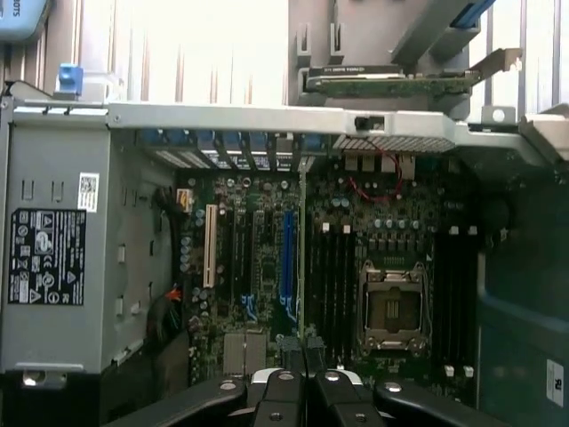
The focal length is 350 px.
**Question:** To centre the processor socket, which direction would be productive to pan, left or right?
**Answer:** right

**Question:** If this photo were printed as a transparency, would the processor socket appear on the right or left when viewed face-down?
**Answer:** left

